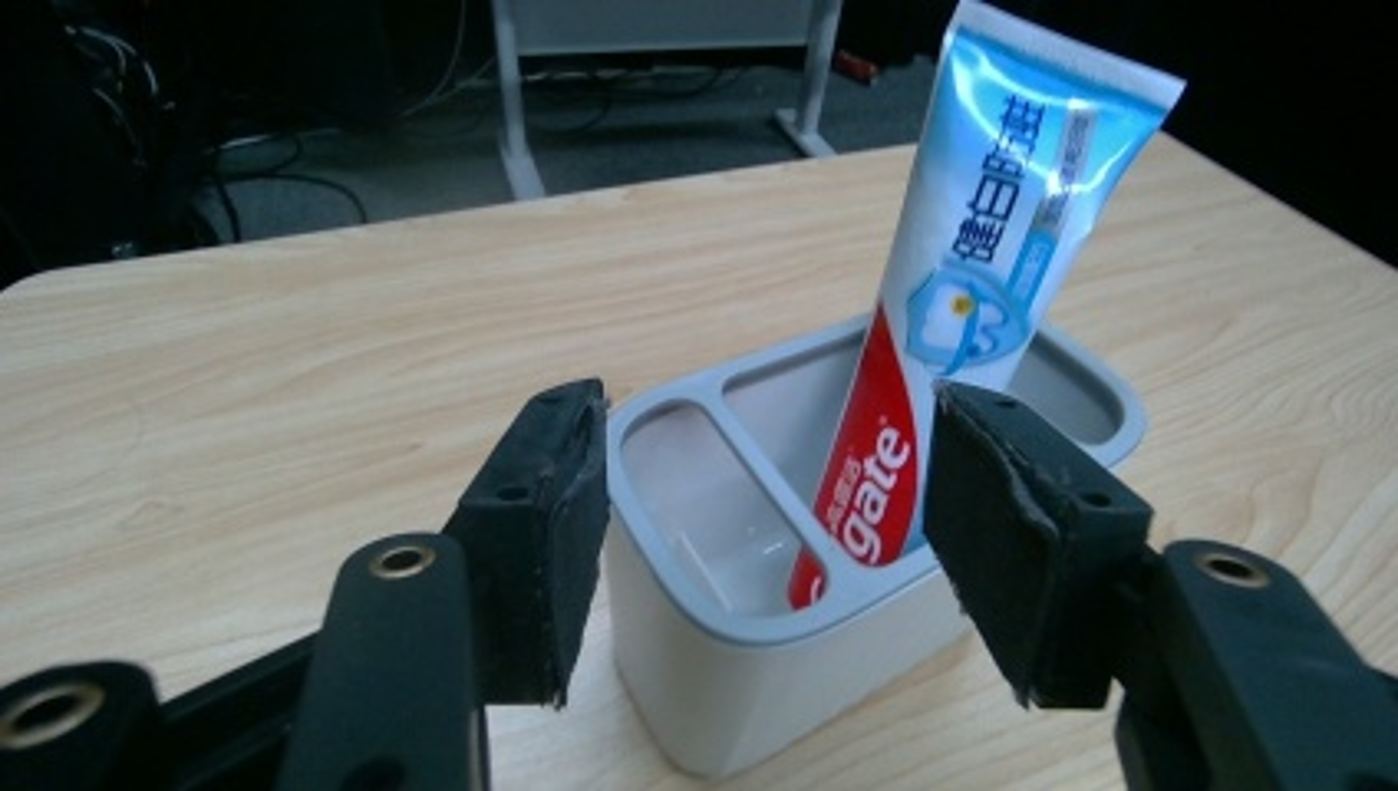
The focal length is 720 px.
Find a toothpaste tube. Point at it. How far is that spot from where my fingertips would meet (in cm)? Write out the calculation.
Where the fingertips would meet: pixel (760, 443), depth ≈ 11.4 cm
Toothpaste tube: pixel (1046, 113), depth ≈ 16.9 cm
Ahead = object depth - fingertip depth = 16.9 - 11.4 = 5.5 cm
Right of the fingertips ≈ 7.3 cm
Down from the fingertips ≈ -7.5 cm
Total distance = √(ahead² + right² + down²) = √(5.5² + 7.3² + (-7.5)²) = 11.8 cm
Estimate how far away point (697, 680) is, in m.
0.174
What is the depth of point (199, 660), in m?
0.244
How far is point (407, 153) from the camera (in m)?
1.646
